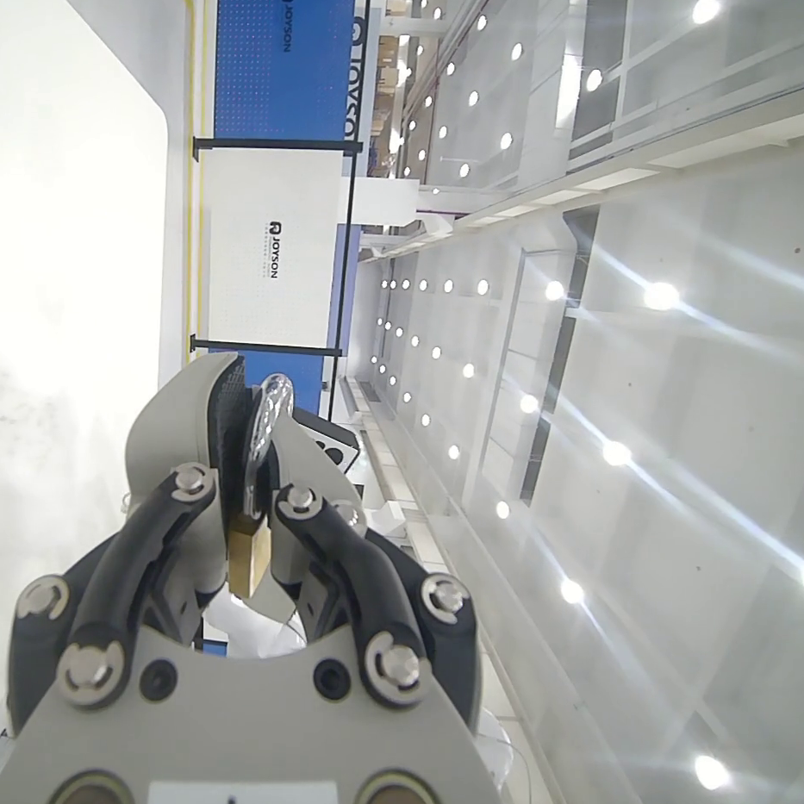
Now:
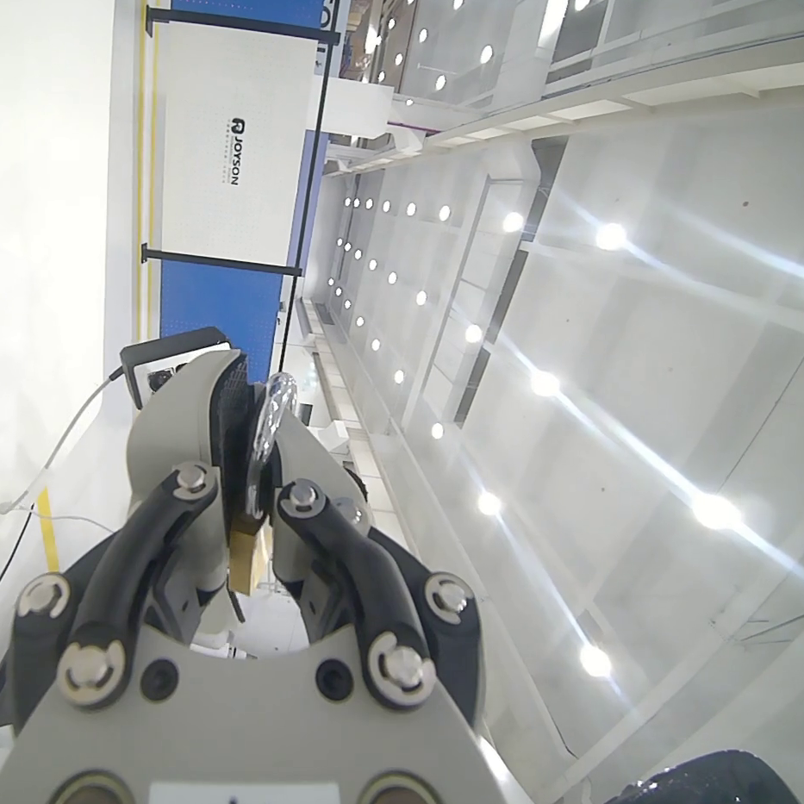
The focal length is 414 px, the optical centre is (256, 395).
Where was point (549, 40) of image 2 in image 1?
[566, 120]
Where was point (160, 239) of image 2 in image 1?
[207, 330]
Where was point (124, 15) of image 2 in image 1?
[174, 146]
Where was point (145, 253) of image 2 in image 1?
[193, 343]
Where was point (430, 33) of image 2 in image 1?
[449, 129]
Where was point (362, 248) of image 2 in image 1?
[403, 326]
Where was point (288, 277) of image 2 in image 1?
[329, 358]
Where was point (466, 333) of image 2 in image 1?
[521, 403]
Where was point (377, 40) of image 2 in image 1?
[400, 140]
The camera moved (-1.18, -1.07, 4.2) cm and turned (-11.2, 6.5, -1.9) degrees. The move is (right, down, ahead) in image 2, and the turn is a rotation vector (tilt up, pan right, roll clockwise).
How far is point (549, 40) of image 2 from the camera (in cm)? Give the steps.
In image 1: (566, 120)
Lens distortion: too large to triangulate
Depth by eye ~ 659.6 cm
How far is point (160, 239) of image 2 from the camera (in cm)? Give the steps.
In image 1: (207, 330)
Lens distortion: small
Without the rotation = (207, 330) rotated by (11.2, -6.5, 1.9) degrees = (158, 238)
Disparity in x = 158 - 160 = -2 px, too small to triangulate
Depth by eye ~ 301.4 cm
